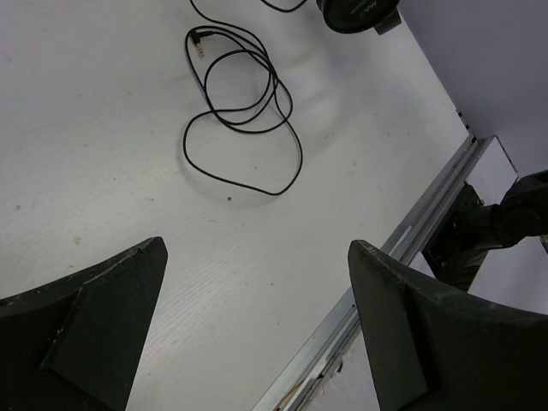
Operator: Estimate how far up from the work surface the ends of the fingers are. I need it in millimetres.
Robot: approximately 160 mm
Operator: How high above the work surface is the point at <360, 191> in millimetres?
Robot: approximately 0 mm
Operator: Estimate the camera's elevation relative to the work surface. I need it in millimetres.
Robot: approximately 289 mm
